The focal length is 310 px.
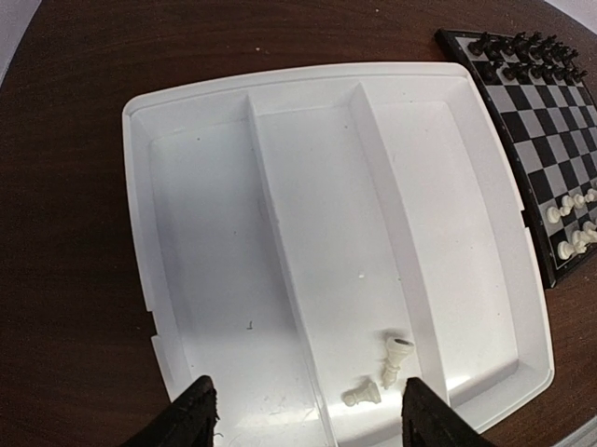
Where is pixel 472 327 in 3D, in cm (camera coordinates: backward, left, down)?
(-22.0, -13.2, 7.6)

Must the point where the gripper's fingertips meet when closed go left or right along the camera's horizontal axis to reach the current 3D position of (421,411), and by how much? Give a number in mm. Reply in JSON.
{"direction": "right", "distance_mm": 31}

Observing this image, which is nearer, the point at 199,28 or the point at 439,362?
the point at 439,362

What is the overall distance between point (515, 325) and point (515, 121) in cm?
19.6

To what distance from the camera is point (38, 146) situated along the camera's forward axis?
19.1 centimetres

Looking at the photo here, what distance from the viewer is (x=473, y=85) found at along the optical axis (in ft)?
0.717

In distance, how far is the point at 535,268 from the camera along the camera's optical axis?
0.648 ft

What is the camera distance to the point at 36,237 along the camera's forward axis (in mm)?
180

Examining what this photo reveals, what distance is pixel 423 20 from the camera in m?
0.280

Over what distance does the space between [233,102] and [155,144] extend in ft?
0.216

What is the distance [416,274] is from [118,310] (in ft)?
0.668

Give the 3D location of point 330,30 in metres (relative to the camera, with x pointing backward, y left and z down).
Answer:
(-0.254, -0.022, -0.191)

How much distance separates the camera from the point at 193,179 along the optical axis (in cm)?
20.5

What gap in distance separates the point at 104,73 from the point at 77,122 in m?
0.051

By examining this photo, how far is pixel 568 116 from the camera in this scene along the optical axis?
27.8cm

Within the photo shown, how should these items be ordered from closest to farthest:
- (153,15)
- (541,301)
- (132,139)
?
(132,139), (541,301), (153,15)

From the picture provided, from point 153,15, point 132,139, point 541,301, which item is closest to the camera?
point 132,139

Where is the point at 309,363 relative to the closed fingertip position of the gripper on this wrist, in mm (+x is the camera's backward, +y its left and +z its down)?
(-101, 0, 33)

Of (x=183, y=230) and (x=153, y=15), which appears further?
(x=153, y=15)

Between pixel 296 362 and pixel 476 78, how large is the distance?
301 mm

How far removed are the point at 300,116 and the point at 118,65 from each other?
0.562ft

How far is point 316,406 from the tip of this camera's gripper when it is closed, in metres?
0.118

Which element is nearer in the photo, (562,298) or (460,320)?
(460,320)

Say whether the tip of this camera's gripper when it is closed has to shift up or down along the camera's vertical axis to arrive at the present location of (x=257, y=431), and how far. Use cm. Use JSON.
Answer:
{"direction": "down", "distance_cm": 8.1}

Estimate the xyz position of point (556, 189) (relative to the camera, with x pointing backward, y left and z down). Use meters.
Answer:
(-0.248, -0.253, -0.044)

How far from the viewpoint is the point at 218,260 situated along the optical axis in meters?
0.199

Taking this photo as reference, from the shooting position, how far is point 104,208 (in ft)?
0.636
